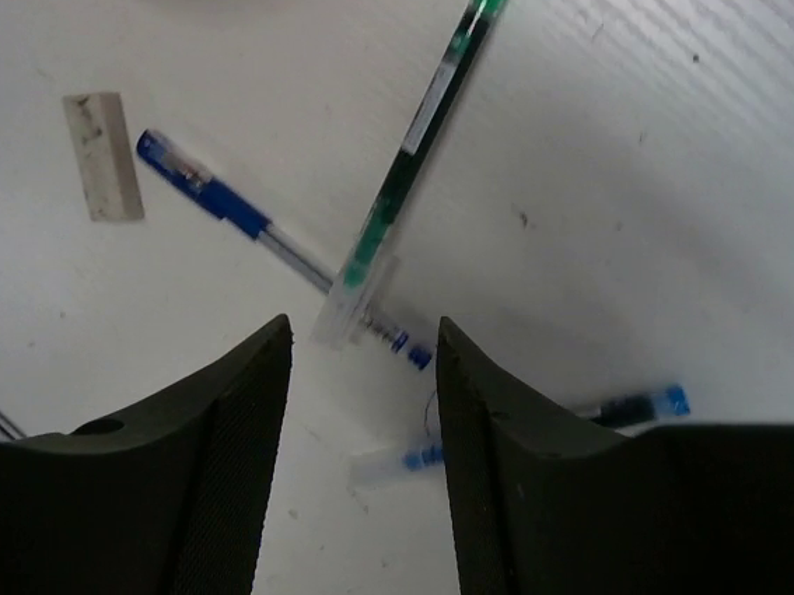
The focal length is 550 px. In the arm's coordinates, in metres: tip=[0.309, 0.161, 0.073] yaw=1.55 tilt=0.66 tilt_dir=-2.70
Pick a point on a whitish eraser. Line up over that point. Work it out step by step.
Whitish eraser: at (94, 115)
Where the gripper would land: (423, 263)
Offset right in the image ≈ -0.137 m
Offset up in the image ≈ 0.052 m
Image right, in the arm's axes = (cos(yaw), sin(yaw)) = (cos(1.55), sin(1.55)) = (0.021, 1.000)
Image up, in the arm's axes = (-sin(yaw), cos(yaw)) = (-1.000, 0.021)
Move = offset right × image right + offset up × image up = -0.137 × (0.021, 1.000) + 0.052 × (-1.000, 0.021) = (-0.055, -0.136) m
Target = tip + move = (0.309, 0.161) + (-0.055, -0.136) = (0.254, 0.025) m
Length of the move = √((-0.055)² + (-0.136)²) = 0.147 m
Lined up before moving (within 0.02 m)? 0.147 ≥ 0.02, so no
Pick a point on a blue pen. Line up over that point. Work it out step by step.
Blue pen: at (212, 195)
Where the gripper would land: (423, 263)
Offset right in the image ≈ -0.086 m
Offset up in the image ≈ 0.022 m
Image right, in the arm's axes = (cos(yaw), sin(yaw)) = (cos(1.55), sin(1.55)) = (0.021, 1.000)
Image up, in the arm's axes = (-sin(yaw), cos(yaw)) = (-1.000, 0.021)
Move = offset right × image right + offset up × image up = -0.086 × (0.021, 1.000) + 0.022 × (-1.000, 0.021) = (-0.024, -0.086) m
Target = tip + move = (0.309, 0.161) + (-0.024, -0.086) = (0.285, 0.075) m
Length of the move = √((-0.024)² + (-0.086)²) = 0.089 m
Lined up before moving (within 0.02 m)? 0.089 ≥ 0.02, so no
